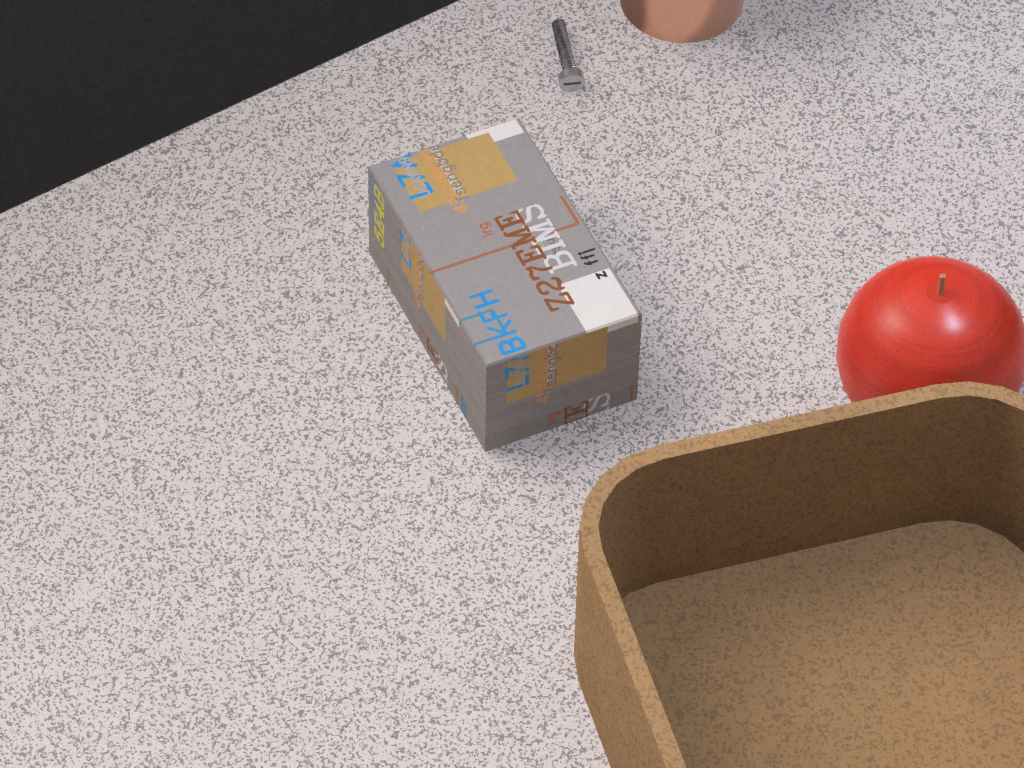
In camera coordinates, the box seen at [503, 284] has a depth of 1.67 m.
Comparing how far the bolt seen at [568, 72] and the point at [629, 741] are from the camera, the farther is the bolt seen at [568, 72].
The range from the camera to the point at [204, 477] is 1.68 m.
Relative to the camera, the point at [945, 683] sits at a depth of 1.62 m.
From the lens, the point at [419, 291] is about 1.70 m away.
